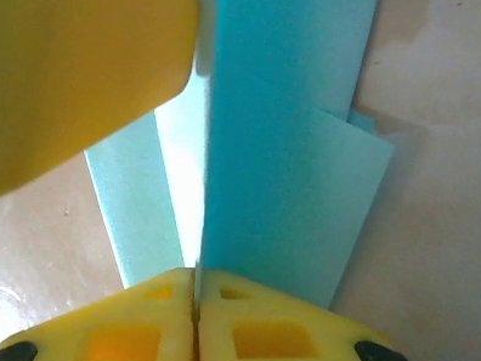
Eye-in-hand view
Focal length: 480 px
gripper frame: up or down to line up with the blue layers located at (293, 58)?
Up
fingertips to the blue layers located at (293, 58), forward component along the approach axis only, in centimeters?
About 1.1 centimeters
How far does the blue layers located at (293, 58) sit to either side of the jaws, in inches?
Right: 0.7 inches
